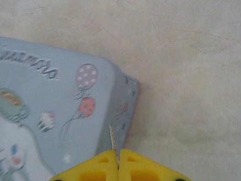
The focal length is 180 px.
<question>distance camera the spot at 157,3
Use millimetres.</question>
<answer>183</answer>
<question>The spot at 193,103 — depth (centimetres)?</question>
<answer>16.3</answer>
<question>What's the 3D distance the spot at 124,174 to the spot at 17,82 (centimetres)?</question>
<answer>11.4</answer>
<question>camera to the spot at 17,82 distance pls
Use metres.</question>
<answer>0.137</answer>
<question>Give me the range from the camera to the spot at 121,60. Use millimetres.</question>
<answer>191</answer>
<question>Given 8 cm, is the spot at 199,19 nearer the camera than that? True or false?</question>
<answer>False</answer>
